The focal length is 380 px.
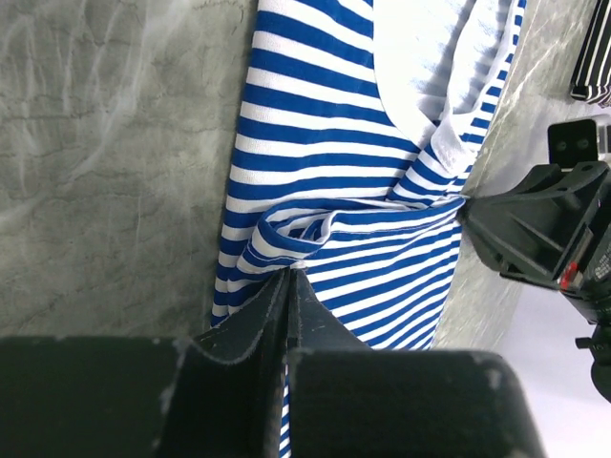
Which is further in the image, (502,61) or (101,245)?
(502,61)

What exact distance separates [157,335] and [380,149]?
11.7cm

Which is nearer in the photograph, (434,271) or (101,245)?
(101,245)

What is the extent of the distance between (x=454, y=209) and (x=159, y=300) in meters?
0.19

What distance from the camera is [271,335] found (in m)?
0.09

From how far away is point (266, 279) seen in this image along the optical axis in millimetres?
137

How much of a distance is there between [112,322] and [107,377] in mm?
86

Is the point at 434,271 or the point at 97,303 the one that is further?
the point at 434,271

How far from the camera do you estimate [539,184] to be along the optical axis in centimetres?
29.6

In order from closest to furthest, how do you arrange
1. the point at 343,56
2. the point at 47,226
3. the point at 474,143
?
the point at 47,226 → the point at 343,56 → the point at 474,143

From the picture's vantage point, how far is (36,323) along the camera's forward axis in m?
0.09

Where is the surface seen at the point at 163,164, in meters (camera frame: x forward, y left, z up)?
(0.103, 0.039, 0.018)

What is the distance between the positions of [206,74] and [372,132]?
0.263 ft

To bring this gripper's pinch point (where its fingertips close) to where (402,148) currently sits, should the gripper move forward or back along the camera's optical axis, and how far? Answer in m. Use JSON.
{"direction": "forward", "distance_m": 0.028}

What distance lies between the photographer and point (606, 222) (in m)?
0.27

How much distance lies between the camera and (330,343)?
0.256 feet

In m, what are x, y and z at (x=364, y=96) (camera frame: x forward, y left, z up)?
(0.148, -0.024, 0.053)

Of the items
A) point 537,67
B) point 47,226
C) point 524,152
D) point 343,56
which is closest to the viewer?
point 47,226

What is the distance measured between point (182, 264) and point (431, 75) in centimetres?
14.1

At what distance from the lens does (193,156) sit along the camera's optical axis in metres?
0.11

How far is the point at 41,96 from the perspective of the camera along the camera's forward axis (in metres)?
0.08

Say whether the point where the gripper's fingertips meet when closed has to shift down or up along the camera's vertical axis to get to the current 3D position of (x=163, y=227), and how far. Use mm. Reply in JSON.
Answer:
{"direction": "up", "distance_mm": 19}

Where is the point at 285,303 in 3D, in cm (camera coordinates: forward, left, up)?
(11.0, 0.5, -2.1)

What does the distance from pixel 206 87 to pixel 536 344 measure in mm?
751

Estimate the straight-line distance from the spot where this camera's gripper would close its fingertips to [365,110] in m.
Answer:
0.07

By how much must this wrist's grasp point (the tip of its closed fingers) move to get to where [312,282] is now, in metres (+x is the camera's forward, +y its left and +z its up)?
(0.015, -0.010, -0.005)

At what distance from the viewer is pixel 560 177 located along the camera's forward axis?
11.89 inches
